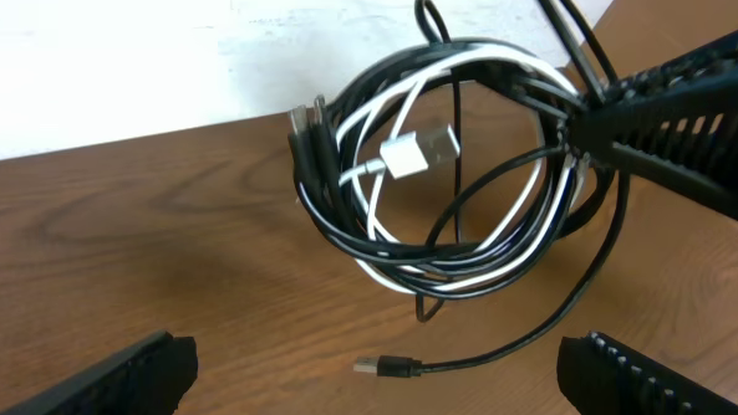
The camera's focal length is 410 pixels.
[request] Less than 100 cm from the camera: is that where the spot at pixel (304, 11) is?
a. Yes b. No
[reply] a
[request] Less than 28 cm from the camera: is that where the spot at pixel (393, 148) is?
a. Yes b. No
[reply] a
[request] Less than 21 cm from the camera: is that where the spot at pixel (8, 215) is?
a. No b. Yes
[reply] a
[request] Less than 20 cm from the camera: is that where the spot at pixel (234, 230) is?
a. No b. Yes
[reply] a
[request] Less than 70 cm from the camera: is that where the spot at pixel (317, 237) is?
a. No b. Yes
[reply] b
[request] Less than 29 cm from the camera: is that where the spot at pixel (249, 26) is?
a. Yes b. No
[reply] b
